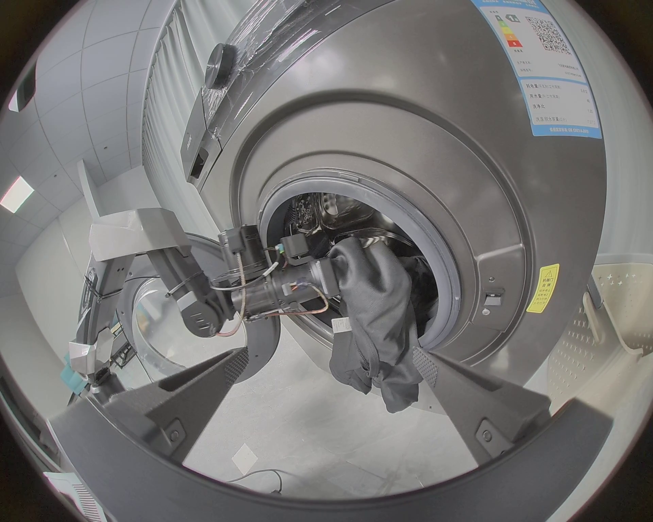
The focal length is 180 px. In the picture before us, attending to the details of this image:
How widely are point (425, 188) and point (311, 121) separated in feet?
0.38

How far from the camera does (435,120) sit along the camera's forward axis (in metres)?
0.08

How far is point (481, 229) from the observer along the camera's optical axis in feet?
0.36

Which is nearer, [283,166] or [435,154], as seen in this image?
[435,154]

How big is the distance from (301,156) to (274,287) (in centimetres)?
15.1

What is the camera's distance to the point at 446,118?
7.9 cm

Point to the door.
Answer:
(150,319)

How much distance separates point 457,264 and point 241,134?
0.895ft

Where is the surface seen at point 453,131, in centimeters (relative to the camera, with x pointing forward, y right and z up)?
(8.2, 8.2, 8.4)

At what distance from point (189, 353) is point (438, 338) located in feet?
5.30

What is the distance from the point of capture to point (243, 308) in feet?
0.65

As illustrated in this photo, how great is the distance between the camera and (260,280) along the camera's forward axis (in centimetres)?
20.9

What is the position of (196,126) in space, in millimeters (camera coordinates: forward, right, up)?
(205, -216, 225)

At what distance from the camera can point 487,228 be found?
0.10 meters

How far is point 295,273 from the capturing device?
0.22 m

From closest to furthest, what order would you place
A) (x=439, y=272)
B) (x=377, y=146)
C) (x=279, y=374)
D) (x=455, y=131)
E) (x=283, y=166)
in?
1. (x=455, y=131)
2. (x=377, y=146)
3. (x=439, y=272)
4. (x=283, y=166)
5. (x=279, y=374)

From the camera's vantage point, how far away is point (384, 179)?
0.14m

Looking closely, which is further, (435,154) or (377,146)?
(377,146)
